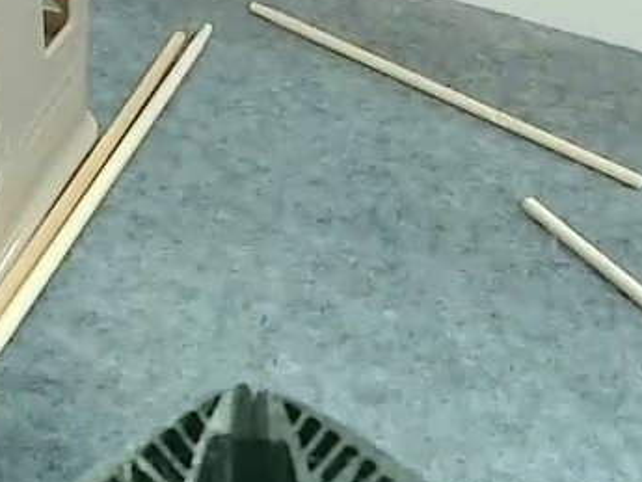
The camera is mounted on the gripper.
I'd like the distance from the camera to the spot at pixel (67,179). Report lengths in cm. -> It's roughly 29.2 centimeters from the lens.
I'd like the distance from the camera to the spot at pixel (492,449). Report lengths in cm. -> It's roughly 23.9 centimeters from the lens.
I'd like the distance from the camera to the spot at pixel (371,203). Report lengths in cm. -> It's roughly 30.4 centimeters from the lens.
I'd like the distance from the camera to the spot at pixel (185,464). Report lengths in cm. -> It's roughly 11.1 centimeters from the lens.
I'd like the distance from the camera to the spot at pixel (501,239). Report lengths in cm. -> It's roughly 30.5 centimeters from the lens.
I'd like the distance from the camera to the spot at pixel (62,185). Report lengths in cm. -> It's roughly 28.9 centimeters from the lens.
